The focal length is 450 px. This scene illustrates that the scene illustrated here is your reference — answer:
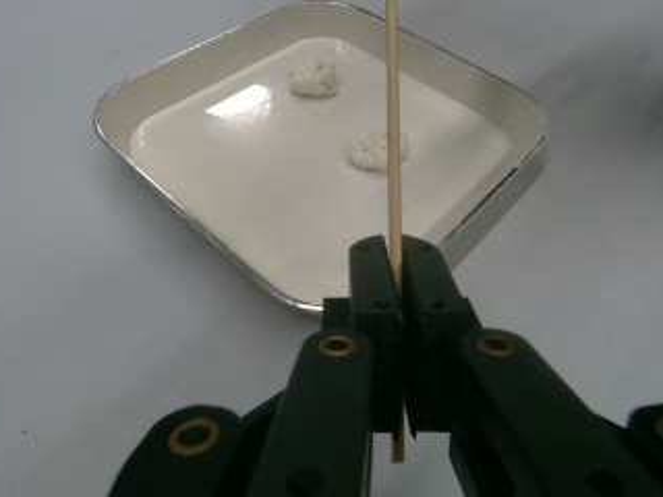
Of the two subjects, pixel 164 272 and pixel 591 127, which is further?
pixel 591 127

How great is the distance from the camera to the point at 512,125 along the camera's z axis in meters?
0.206

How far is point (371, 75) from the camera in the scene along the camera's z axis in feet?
0.763

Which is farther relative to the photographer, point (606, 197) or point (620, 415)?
point (606, 197)

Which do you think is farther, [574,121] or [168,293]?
[574,121]

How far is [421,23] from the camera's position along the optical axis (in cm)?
27.2

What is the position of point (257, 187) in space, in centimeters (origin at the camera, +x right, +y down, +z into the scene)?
(-3.0, -2.5, 18.5)

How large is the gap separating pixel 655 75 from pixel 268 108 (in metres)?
0.219

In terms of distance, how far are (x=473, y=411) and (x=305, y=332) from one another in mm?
93

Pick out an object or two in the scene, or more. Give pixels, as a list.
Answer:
- thin wooden skewer [396, 125]

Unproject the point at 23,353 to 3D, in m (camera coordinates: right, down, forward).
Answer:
(-0.097, 0.033, 0.144)

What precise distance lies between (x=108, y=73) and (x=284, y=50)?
91 millimetres

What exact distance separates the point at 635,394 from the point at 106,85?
25.9cm

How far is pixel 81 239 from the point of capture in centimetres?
17.0

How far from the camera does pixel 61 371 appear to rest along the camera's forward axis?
14.1 cm

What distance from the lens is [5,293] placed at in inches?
6.13

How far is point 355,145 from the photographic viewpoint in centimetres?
19.6

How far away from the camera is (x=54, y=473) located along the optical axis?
0.124m
